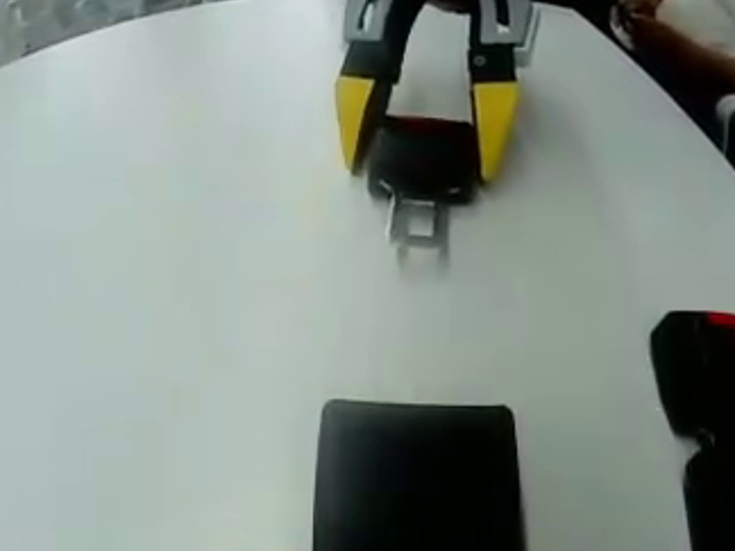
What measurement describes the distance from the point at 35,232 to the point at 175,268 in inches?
4.56

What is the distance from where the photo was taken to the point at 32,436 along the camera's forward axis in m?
0.14

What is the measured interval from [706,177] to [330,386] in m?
0.28

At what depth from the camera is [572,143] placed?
272 millimetres

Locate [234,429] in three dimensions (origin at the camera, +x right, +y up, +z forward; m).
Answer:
(-0.044, -0.049, 0.148)

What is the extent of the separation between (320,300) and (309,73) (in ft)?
0.76

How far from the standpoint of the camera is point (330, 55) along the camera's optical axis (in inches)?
14.76

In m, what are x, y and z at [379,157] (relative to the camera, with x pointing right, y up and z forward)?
(0.005, 0.056, 0.223)

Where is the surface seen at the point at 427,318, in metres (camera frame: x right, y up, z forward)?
(0.022, -0.016, 0.178)

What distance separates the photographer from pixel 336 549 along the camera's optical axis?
9.3 cm

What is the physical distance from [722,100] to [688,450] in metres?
0.84

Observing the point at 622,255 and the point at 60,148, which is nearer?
the point at 622,255

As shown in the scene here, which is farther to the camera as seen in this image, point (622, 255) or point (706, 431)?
point (622, 255)

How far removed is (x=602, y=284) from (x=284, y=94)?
0.800ft

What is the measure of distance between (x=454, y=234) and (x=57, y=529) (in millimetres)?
198

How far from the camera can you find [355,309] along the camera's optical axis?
7.15 inches

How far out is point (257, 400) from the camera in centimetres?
15.6

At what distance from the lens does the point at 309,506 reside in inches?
5.10

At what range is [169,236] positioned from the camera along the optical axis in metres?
0.22

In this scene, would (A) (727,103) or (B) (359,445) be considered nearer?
(B) (359,445)

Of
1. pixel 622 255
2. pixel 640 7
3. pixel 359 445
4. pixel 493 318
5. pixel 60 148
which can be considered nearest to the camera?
pixel 359 445

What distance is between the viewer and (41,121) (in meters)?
0.35

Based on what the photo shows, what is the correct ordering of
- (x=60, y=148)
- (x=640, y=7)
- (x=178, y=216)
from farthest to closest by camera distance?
1. (x=640, y=7)
2. (x=60, y=148)
3. (x=178, y=216)
